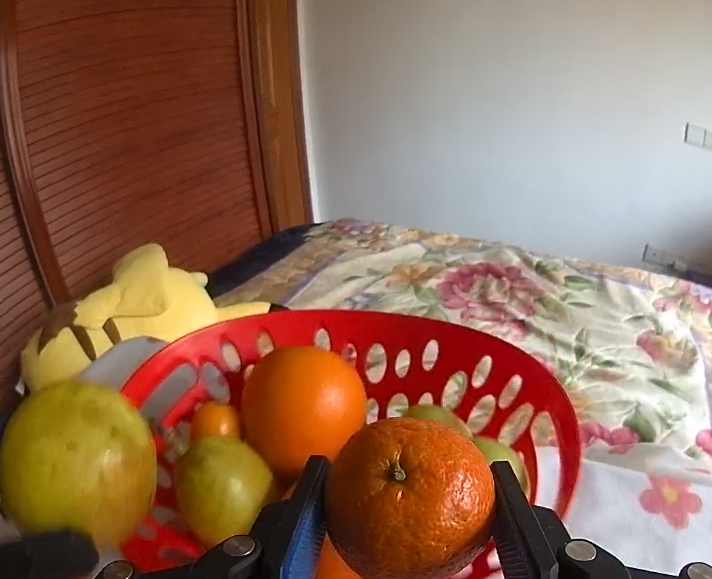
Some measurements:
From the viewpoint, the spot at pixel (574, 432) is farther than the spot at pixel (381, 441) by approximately 6.3 centimetres.
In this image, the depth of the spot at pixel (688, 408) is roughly 58.6 centimetres.
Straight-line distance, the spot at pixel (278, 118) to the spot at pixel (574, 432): 215.8 centimetres.
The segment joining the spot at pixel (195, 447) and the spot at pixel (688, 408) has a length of 81.7 centimetres.
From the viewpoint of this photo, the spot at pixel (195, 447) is 19.0 centimetres away.
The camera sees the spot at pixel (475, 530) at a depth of 8.1 centimetres.
